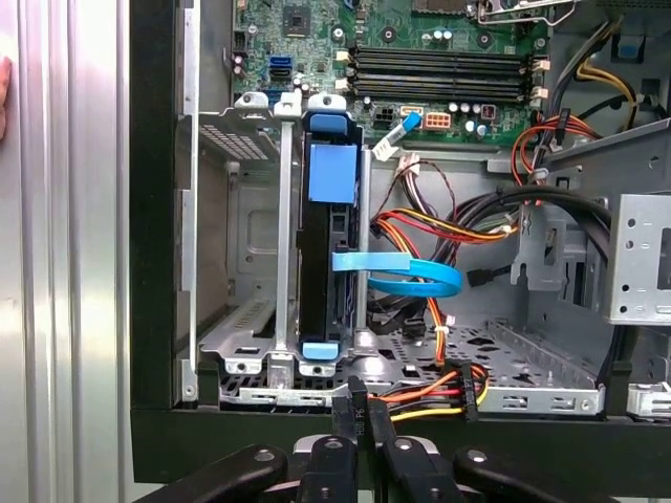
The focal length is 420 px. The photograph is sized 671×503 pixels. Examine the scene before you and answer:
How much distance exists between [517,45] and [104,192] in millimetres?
355

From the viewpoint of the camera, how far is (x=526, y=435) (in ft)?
0.603

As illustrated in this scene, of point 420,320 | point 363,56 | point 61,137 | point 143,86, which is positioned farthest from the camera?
point 61,137

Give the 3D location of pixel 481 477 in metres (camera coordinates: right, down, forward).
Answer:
(0.036, 0.054, 0.101)

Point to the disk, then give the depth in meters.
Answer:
[330,261], 0.196 meters

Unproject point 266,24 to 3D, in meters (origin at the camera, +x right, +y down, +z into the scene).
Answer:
(-0.053, -0.180, 0.317)

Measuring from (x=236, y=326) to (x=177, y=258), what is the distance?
0.080 meters

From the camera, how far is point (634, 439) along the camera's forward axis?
0.183 m

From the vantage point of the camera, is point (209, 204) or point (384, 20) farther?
point (384, 20)

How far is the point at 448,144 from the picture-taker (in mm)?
333

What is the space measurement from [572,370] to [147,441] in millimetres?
215

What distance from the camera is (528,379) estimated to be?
0.231 metres

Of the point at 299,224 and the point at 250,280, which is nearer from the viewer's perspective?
the point at 299,224

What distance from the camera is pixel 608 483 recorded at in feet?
0.608

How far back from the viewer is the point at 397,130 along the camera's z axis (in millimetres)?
276

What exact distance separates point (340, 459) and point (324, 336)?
96 mm

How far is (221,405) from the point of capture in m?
0.188

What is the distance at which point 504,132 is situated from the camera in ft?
1.070
